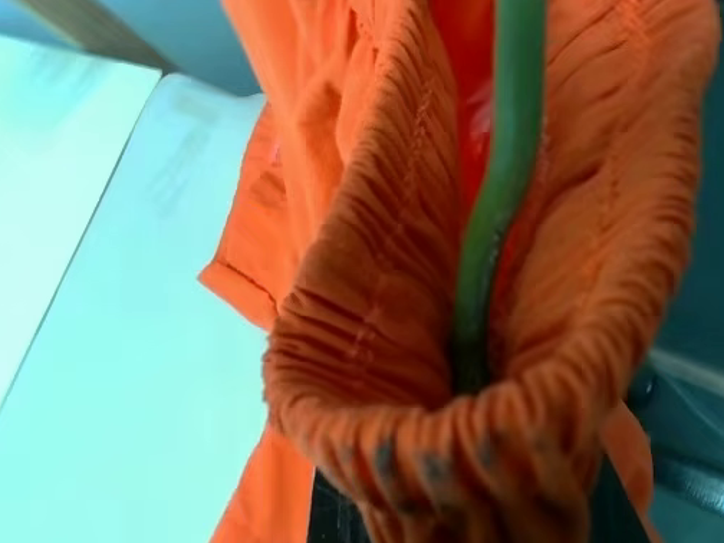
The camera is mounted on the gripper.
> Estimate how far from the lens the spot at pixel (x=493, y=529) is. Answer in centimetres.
7.9cm.
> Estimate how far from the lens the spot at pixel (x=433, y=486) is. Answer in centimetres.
7.8cm.
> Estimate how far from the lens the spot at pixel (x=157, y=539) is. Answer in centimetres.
35.7cm.
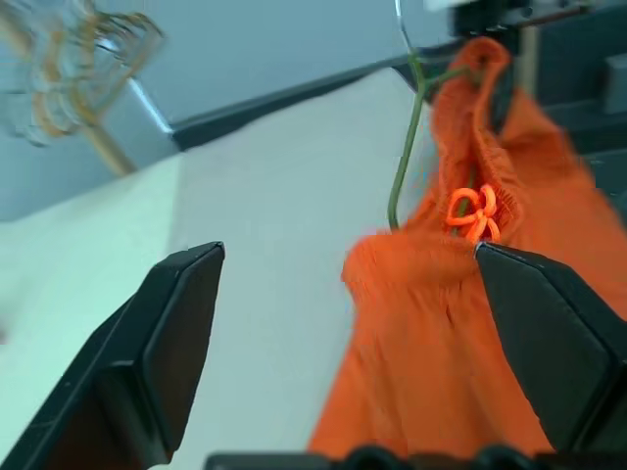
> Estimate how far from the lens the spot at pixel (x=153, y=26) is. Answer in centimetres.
74.4cm.
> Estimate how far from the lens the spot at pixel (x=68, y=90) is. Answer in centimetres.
55.4cm.
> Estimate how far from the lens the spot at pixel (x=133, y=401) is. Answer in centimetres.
6.3cm.
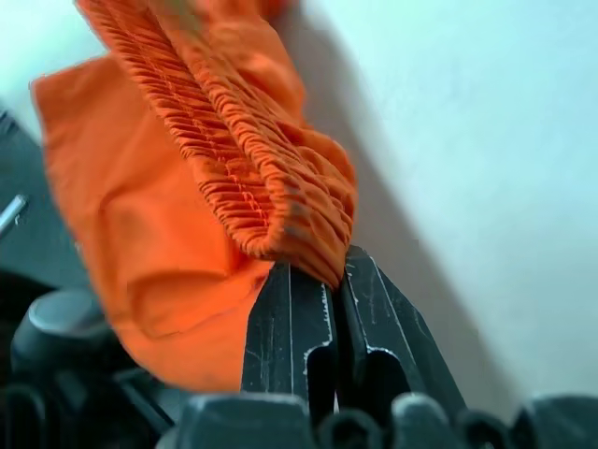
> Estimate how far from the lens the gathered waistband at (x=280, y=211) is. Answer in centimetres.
6.7cm.
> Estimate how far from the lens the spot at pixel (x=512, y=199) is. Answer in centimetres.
17.2cm.
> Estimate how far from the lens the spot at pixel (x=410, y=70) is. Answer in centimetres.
21.3cm.
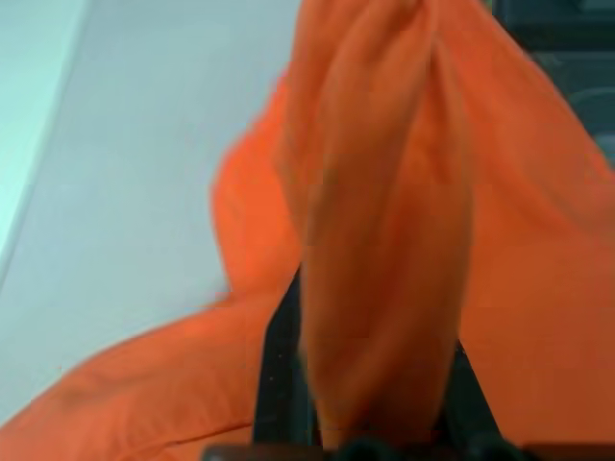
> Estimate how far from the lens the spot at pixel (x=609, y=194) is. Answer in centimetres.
16.9cm.
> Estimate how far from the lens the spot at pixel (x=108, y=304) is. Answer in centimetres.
26.6cm.
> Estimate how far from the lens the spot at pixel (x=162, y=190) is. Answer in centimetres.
31.3cm.
